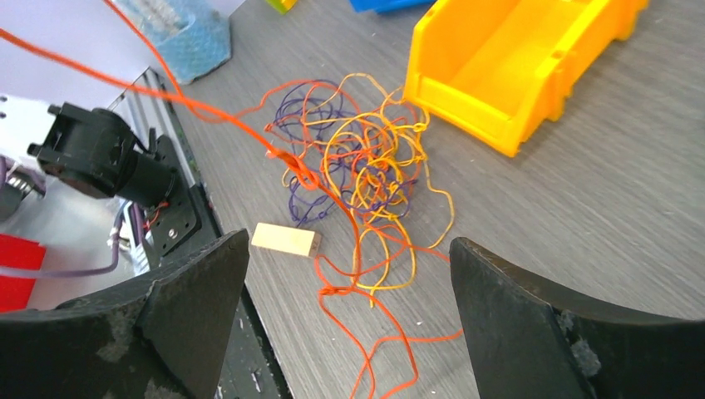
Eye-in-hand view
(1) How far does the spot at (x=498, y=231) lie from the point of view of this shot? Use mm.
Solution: 287mm
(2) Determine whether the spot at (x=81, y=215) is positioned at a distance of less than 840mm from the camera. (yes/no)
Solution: Yes
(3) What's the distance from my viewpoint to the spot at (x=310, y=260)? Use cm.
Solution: 35cm
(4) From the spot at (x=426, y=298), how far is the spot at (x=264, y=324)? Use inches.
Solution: 6in
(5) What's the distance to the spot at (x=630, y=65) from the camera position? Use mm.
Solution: 290mm
